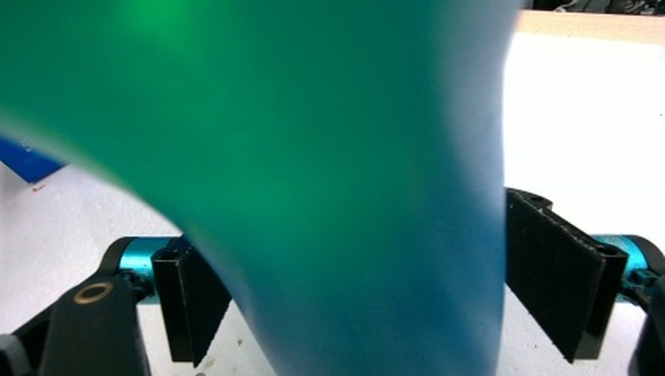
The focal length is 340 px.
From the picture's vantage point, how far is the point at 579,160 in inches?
6.90

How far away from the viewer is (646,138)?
0.175m

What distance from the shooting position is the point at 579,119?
196 mm

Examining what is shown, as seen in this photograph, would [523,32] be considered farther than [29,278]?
Yes

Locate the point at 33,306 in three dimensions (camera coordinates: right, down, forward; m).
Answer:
(-0.172, 0.069, 0.195)

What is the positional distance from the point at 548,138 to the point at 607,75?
0.246 feet

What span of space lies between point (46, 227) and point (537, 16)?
430mm

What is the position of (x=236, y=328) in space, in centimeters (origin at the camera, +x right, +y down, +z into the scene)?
(-4.4, 6.5, 15.6)

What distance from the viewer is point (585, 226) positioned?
0.491 ft

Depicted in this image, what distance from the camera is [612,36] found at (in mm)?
247

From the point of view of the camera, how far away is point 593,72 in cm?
22.3

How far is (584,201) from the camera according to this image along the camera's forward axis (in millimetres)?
158

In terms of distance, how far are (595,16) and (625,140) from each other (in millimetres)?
157

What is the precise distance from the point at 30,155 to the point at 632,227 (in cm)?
41.6

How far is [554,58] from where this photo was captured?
0.803 feet

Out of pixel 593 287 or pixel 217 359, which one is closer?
pixel 593 287

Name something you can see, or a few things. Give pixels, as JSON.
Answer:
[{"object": "blue bottle", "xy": [314, 157]}]

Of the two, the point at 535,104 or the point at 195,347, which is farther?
the point at 535,104
